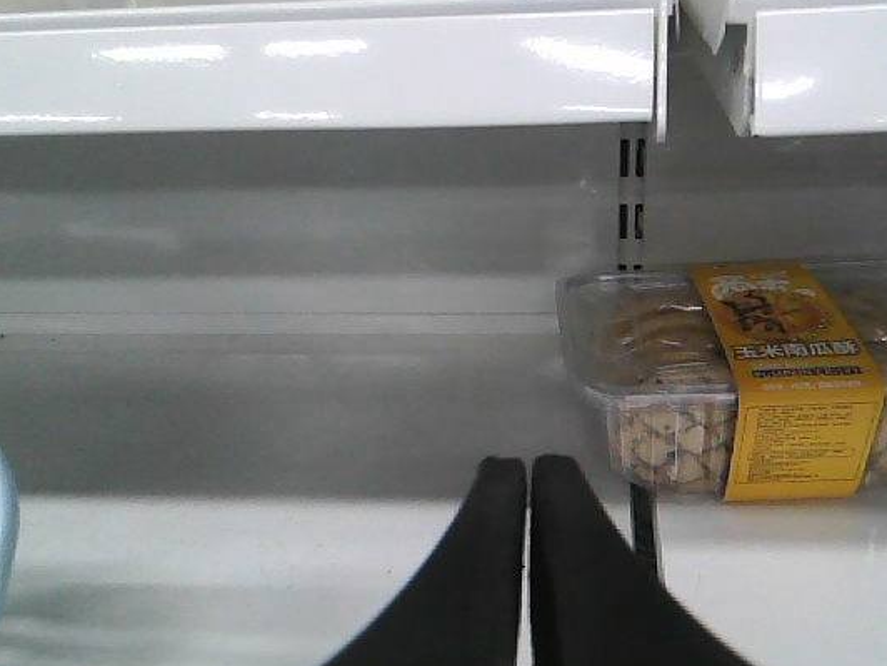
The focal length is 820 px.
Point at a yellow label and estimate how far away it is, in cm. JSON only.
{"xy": [806, 374], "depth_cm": 40.8}
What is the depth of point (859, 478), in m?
0.439
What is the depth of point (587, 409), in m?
0.555
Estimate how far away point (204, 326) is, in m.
0.677
